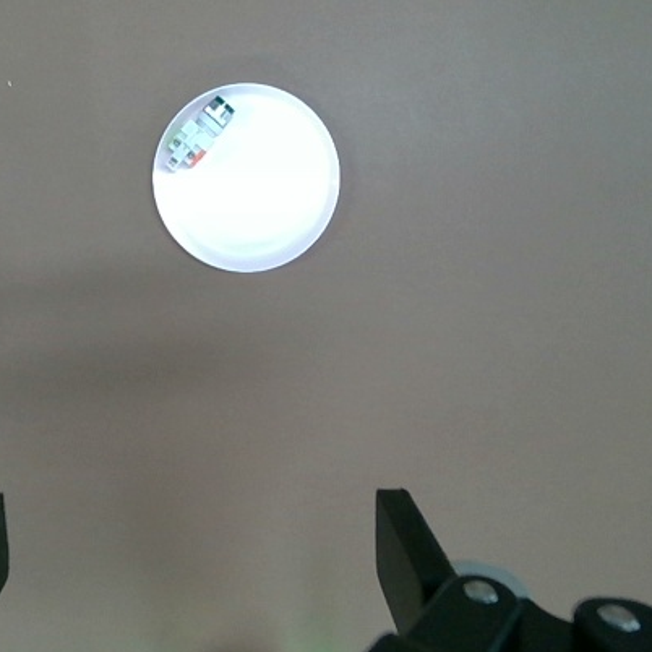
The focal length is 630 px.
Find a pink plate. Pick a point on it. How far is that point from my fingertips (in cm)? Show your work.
Where the fingertips would meet: at (191, 503), depth ≈ 16.4 cm
Pink plate: at (252, 192), depth ≈ 63.2 cm
Forward = object depth − fingertip depth = 63.2 − 16.4 = 46.8 cm
Right of the fingertips ≈ 3.0 cm
Down from the fingertips ≈ -14.3 cm
Straight-line distance = √(forward² + right² + down²) = √(46.8² + 3.0² + (-14.3)²) = 49.0 cm
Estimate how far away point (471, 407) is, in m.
0.664
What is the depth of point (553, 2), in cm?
59.8
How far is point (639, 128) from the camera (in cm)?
61.3
